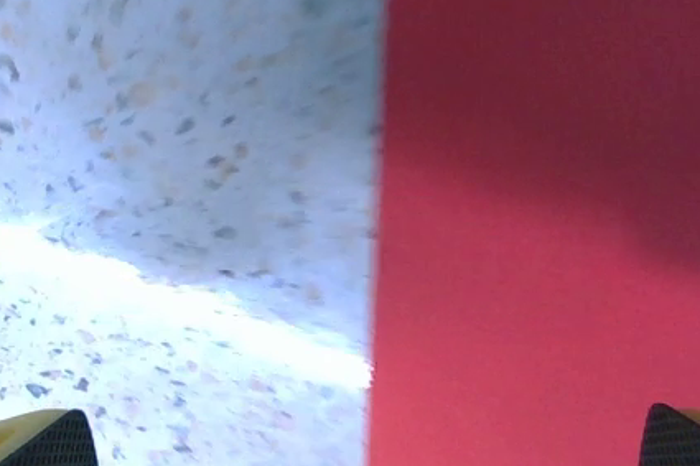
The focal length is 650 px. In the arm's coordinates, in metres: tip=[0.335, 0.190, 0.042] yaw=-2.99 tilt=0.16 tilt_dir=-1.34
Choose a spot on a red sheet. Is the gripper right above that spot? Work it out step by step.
Red sheet: at (633, 205)
Spot straight below the gripper: (370, 332)
Gap right in the image ≈ 0.046 m
Gap up in the image ≈ 0.025 m
Image right, in the arm's axes = (cos(yaw), sin(yaw)) = (cos(-2.99), sin(-2.99)) = (-0.989, -0.151)
Image up, in the arm's axes = (-sin(yaw), cos(yaw)) = (0.151, -0.989)
Move = gap right × image right + gap up × image up = 0.046 × (-0.989, -0.151) + 0.025 × (0.151, -0.989) = (-0.042, -0.032) m
Goal = tip + move = (0.335, 0.190) + (-0.042, -0.032) = (0.293, 0.158) m
Length of the move = √((-0.042)² + (-0.032)²) = 0.053 m
Lined up (within 0.02 m)? 0.053 ≥ 0.02, so no
